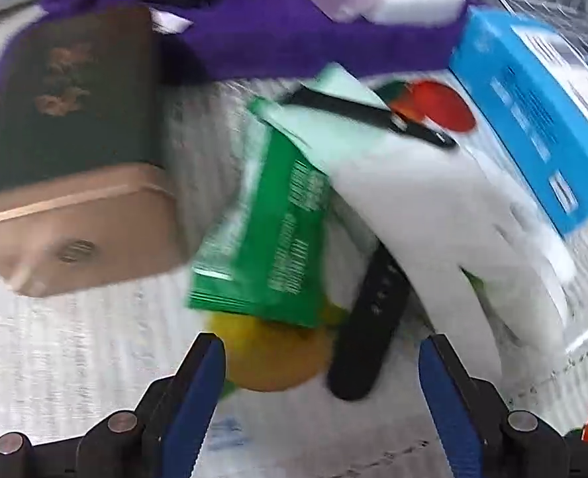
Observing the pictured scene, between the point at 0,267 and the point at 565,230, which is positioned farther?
the point at 565,230

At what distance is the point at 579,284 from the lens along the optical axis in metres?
0.20

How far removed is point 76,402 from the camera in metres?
0.14

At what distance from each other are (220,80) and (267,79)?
29 mm

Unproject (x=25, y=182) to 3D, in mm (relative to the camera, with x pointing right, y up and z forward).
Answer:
(-91, 19, 115)

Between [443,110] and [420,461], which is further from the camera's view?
[443,110]

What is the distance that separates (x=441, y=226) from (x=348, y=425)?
0.303 ft

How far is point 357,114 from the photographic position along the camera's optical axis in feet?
0.66

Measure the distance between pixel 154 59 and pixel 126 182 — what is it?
0.07m

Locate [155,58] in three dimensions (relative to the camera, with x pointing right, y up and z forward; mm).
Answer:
(-62, 78, 159)

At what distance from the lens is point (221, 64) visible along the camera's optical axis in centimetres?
22.2

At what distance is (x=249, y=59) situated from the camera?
0.732 feet

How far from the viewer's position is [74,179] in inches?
4.64

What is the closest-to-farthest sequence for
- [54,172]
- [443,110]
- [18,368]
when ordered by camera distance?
[54,172]
[18,368]
[443,110]

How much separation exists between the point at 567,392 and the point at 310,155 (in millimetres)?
182

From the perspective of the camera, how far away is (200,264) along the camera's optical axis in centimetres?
17.4

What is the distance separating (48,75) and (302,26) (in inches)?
5.71

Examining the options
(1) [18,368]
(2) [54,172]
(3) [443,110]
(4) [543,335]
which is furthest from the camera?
(3) [443,110]

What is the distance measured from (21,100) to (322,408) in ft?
0.57

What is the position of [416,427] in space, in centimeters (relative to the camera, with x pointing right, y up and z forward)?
(4.9, -7.8, 15.0)

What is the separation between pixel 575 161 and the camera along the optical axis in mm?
185

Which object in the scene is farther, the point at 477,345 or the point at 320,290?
the point at 320,290

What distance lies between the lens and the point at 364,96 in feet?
0.73
